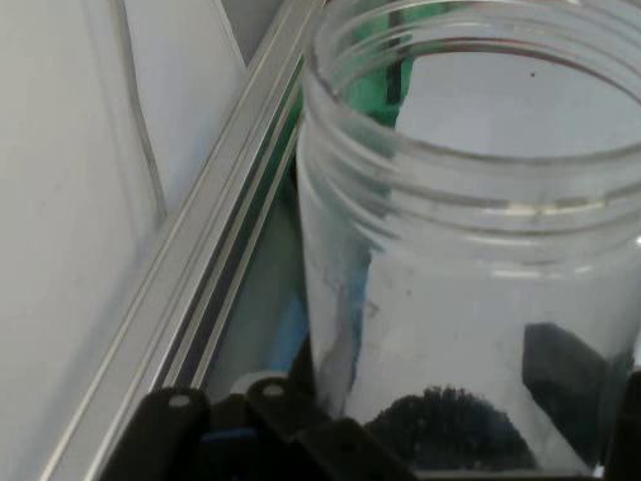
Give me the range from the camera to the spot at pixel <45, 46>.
~0.541 meters
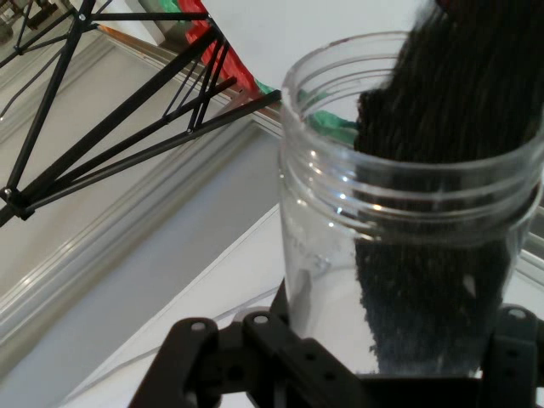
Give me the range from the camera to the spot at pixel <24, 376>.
~0.966 meters
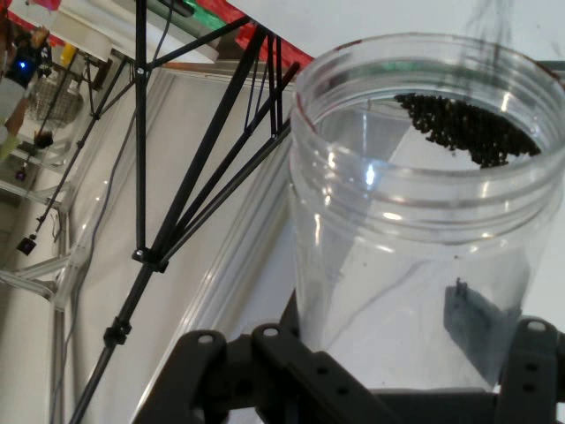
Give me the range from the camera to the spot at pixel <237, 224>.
~1.105 meters
